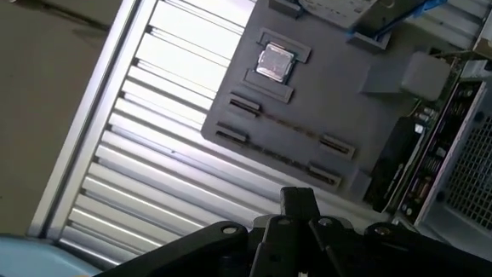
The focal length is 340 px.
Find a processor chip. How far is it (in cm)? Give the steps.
Pixel: (275, 62)
Edges: (259, 55), (290, 69)
Size in the image = sqrt((290 - 259)**2 + (69 - 55)**2) = 34 px
Actual size ~ 3.6 cm
Depth = focal length * actual size / size in the image = 340 * 3.6 / 34 = 36.0 cm
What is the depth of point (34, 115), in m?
1.159
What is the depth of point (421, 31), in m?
0.372
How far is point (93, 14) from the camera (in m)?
1.133
